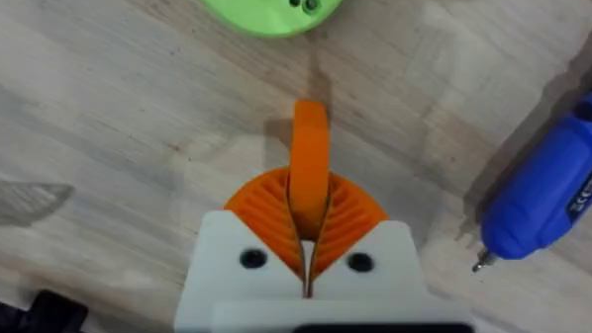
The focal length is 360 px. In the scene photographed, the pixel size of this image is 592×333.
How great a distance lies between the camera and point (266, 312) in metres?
0.107

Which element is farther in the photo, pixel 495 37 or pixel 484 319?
pixel 484 319

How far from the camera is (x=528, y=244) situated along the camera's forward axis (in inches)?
9.05

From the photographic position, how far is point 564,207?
0.710ft

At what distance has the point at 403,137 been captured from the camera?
24.6cm

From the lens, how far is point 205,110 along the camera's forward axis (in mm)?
242

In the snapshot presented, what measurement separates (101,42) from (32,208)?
14.8cm

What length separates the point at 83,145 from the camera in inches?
10.07

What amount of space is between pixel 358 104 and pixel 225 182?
0.363 ft

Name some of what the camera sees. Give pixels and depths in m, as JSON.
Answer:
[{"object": "blue screwdriver", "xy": [557, 190], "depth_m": 0.216}]

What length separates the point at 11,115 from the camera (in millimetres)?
247

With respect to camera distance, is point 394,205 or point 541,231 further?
point 394,205

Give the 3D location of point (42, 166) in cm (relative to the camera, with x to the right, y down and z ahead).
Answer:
(-18.4, 0.0, 26.4)

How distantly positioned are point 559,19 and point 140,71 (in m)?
0.256

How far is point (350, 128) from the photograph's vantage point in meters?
0.244

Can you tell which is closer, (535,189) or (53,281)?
(535,189)

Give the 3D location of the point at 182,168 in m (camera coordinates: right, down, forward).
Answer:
(-0.082, 0.001, 0.262)

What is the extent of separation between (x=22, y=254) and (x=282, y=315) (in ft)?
0.974
